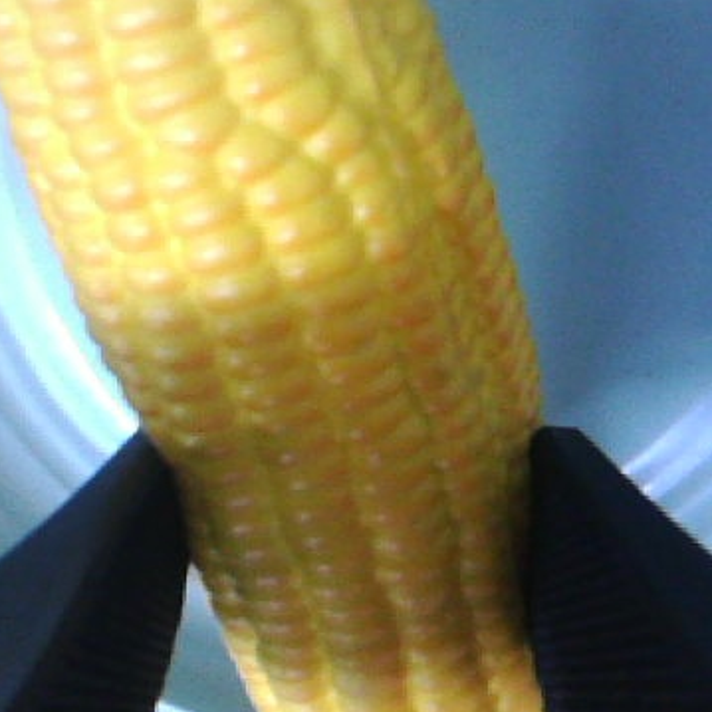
Tell me which way, left or right, the TCP should go for the yellow corn cob at column 203, row 26. Format: JSON
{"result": "left"}

